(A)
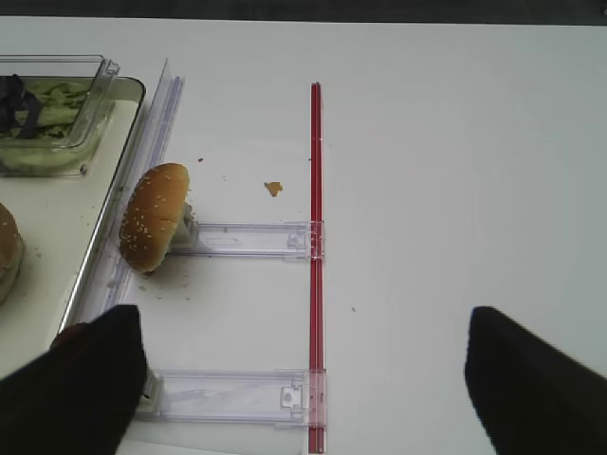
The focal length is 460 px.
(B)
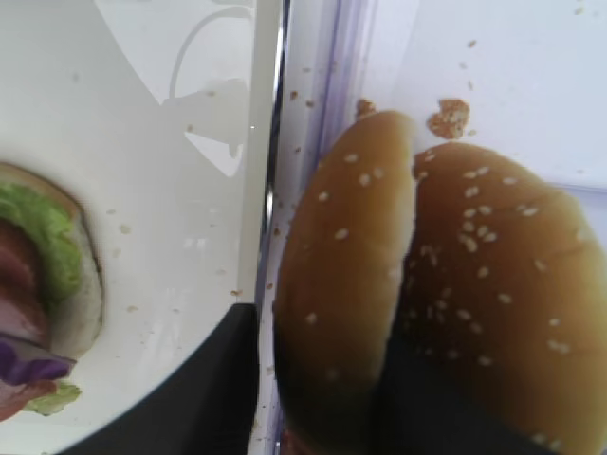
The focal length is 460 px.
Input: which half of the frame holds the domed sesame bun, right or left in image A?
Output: left
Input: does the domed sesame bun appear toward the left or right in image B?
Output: right
